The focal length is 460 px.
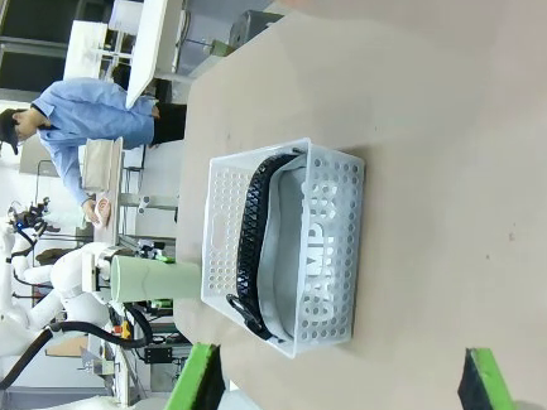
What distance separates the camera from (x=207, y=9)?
3.356 metres

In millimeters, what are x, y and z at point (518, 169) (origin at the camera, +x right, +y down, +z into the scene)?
(177, -27, 299)

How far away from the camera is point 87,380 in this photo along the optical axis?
472.7 centimetres

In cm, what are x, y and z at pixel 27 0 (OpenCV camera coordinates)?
(-286.1, -232.7, 436.5)

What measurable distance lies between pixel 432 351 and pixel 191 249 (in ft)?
2.245

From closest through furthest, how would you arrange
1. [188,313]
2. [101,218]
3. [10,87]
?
[188,313] < [101,218] < [10,87]

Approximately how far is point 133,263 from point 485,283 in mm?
656

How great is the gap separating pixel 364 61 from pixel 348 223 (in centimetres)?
18.1

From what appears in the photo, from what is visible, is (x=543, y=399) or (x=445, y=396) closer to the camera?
(x=543, y=399)

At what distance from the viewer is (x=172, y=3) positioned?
1457 millimetres

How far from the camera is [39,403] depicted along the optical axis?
174.19 inches

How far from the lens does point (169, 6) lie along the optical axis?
1.458 m

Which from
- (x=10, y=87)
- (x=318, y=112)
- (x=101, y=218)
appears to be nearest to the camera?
(x=318, y=112)

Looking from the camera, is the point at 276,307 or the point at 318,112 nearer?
the point at 276,307

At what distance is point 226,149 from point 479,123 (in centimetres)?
55.1

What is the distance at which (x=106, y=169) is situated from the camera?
227.9 cm

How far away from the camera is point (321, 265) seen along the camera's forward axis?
1.464 feet

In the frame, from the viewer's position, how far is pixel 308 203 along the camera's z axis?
43.1 cm

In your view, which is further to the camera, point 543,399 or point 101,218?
point 101,218

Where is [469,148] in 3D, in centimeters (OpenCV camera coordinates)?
(15.6, -4.7, 34.2)

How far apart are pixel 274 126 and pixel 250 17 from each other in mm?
1684

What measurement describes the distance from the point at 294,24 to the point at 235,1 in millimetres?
3068

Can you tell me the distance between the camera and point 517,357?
0.283 metres
